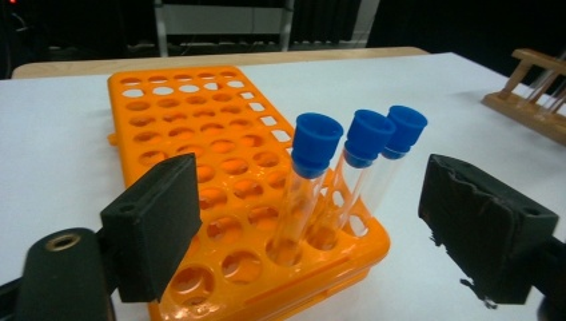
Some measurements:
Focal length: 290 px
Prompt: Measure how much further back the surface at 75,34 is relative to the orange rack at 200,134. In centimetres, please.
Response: 130.0

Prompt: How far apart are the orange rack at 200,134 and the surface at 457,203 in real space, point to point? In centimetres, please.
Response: 17.1

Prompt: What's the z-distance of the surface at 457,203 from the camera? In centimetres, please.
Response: 7.9

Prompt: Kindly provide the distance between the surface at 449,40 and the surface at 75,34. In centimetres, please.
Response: 180.7

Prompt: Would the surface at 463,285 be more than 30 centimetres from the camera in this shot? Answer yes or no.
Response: No

